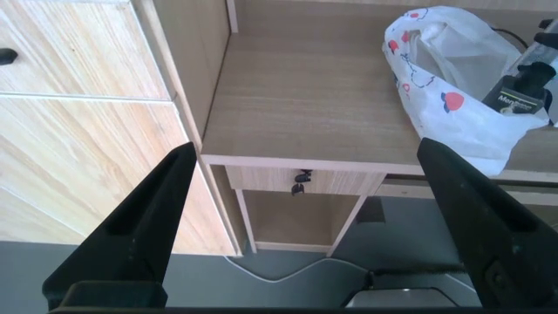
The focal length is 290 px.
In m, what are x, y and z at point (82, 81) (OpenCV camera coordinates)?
(-0.237, -0.099, 0.343)

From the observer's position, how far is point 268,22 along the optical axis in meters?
0.650

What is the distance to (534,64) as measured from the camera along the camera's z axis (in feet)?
1.272

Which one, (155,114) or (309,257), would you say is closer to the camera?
(155,114)

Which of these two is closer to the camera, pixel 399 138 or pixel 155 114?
pixel 155 114

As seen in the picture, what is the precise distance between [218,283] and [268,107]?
75.5 centimetres

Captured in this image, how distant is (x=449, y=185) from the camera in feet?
0.350

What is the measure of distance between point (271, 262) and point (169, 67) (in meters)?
0.872

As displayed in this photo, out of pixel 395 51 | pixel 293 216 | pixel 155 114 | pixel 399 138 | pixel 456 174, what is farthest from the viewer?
pixel 293 216

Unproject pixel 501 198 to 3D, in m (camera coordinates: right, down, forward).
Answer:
(0.070, 0.011, 0.090)

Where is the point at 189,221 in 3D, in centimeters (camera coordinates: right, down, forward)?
(-22.3, 14.6, 71.7)

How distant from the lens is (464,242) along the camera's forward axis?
0.098 meters

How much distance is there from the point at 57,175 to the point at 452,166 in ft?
2.157

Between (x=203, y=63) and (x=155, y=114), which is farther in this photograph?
(x=203, y=63)

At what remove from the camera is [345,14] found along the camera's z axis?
2.234 ft

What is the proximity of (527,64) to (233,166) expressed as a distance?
458mm

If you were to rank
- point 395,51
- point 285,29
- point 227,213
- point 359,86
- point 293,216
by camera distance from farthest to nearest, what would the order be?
point 293,216, point 227,213, point 285,29, point 359,86, point 395,51

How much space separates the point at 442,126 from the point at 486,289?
0.380 metres

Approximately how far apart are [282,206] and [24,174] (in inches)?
27.96

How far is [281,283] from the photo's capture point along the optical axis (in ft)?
3.347

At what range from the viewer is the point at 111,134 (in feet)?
1.400

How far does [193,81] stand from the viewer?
41.1cm

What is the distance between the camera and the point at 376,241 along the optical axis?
1.105m
